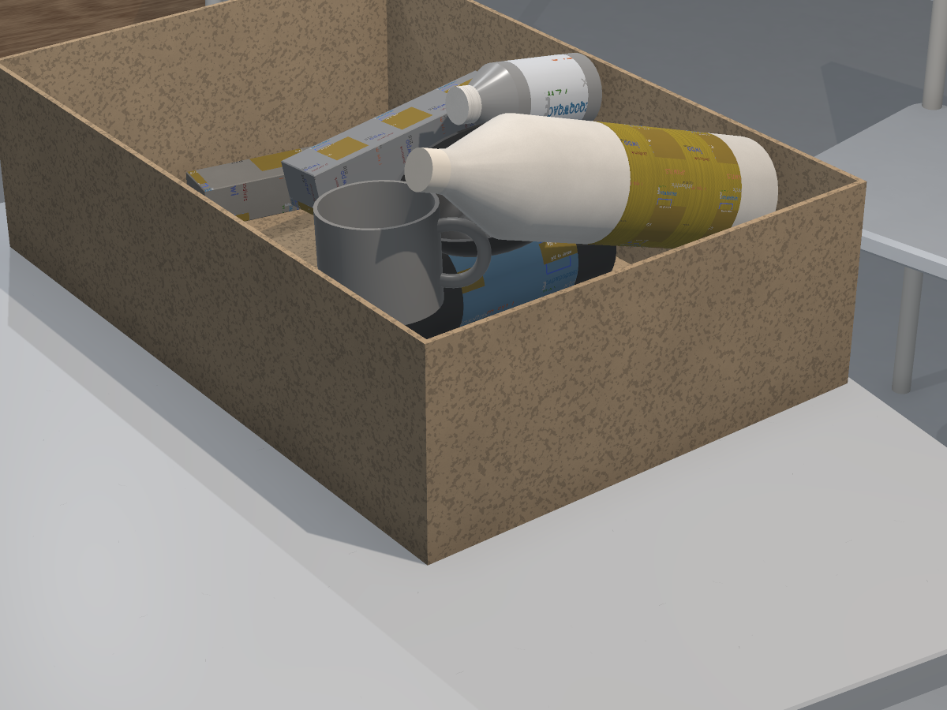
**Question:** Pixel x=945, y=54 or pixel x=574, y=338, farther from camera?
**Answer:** Pixel x=945, y=54

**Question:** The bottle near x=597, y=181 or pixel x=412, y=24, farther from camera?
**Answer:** Pixel x=412, y=24

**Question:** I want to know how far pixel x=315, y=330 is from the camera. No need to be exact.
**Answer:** Roughly 1.5 m

